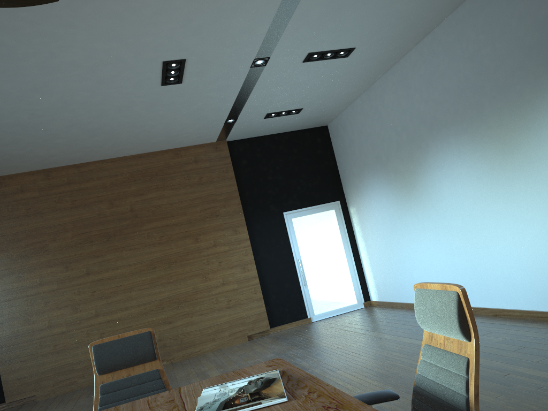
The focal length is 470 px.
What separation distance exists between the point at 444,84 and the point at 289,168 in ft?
12.4

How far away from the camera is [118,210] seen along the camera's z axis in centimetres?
825

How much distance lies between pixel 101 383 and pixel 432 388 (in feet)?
6.45

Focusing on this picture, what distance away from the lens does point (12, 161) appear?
7.28 metres

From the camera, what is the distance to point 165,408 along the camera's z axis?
2226 mm

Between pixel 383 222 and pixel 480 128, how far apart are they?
2908 millimetres

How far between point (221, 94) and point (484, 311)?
4547 mm

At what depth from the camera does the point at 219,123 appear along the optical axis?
7.79m

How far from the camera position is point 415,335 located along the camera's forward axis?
5994mm

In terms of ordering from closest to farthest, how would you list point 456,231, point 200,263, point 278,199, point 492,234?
point 492,234 → point 456,231 → point 200,263 → point 278,199

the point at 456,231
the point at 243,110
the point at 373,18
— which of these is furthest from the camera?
the point at 243,110

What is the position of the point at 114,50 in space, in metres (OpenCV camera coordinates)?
(-1.57, -1.75, 4.67)

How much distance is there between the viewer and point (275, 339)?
8137 mm

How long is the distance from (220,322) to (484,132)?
530cm

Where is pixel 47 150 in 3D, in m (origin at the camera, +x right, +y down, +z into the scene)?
(-3.42, -1.16, 7.15)

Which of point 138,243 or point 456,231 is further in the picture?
point 138,243

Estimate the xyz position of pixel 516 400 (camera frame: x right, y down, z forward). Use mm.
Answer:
(1702, 1217, 3332)

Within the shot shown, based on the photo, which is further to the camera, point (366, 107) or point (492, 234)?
point (366, 107)

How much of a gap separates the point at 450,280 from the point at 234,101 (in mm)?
4051

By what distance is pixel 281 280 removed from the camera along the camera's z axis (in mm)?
8952

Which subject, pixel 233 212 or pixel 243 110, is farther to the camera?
pixel 233 212

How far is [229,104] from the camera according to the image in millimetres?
6987

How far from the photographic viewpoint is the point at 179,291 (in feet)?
27.4
